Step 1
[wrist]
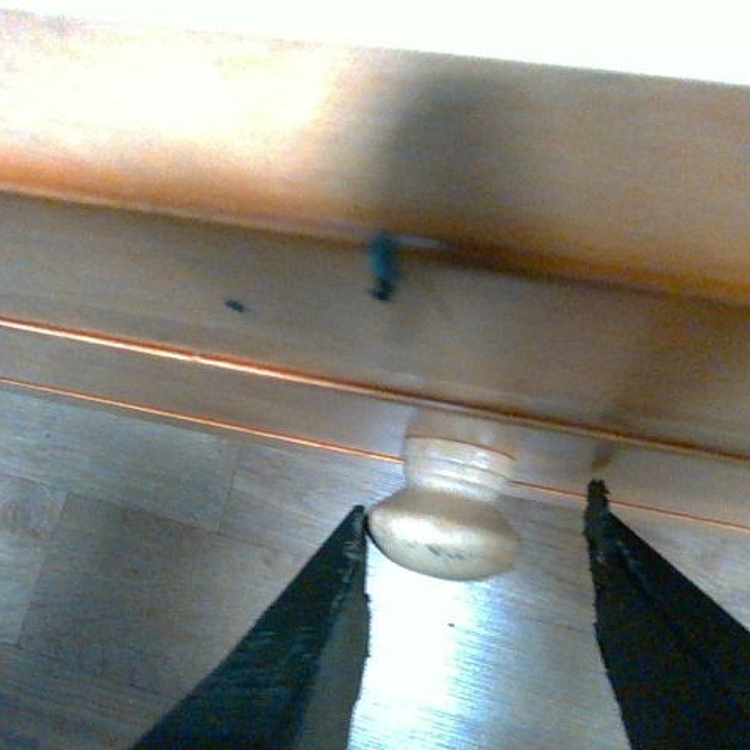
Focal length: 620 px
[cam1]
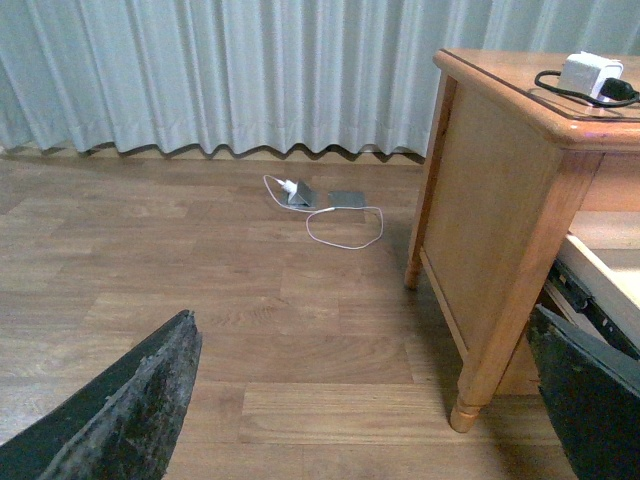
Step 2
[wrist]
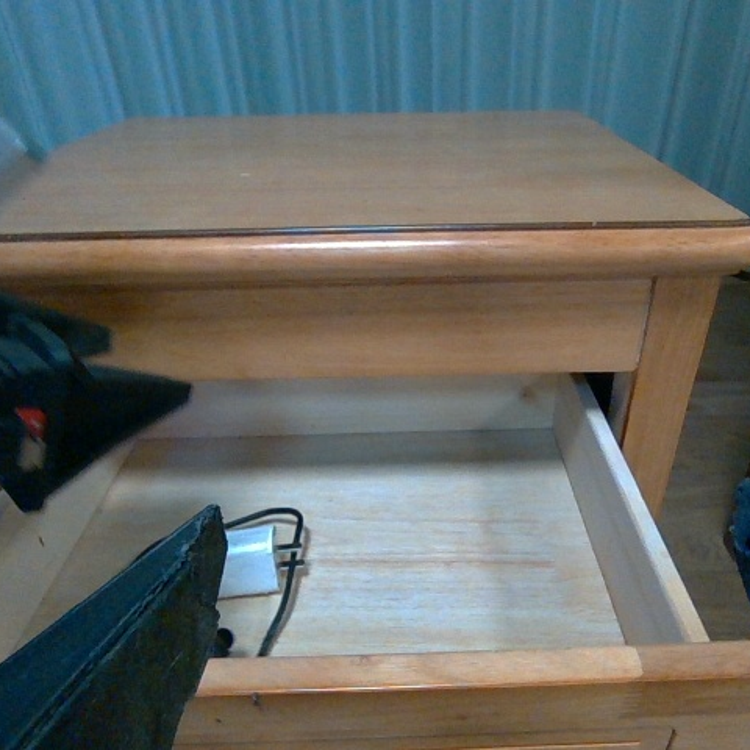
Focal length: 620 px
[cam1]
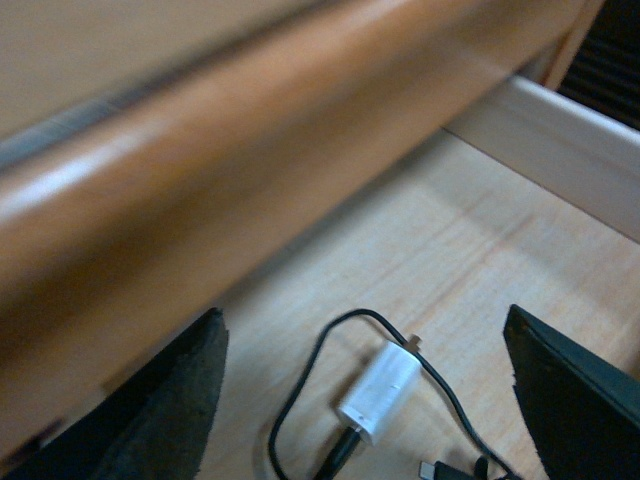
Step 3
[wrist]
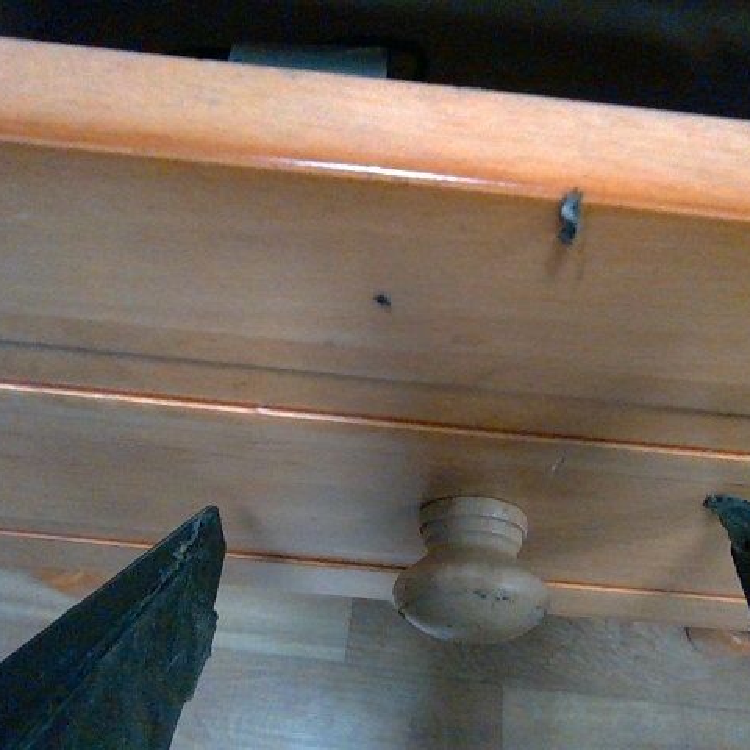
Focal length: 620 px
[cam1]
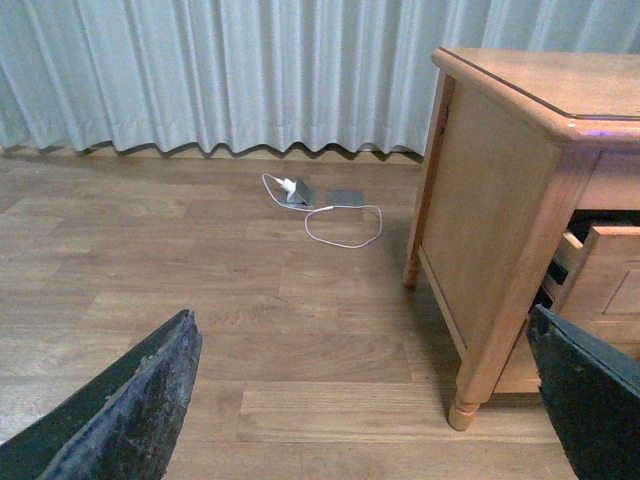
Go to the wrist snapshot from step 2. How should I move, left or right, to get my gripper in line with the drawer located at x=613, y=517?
From what I can see, right.
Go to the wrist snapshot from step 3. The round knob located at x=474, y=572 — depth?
9.1 centimetres.
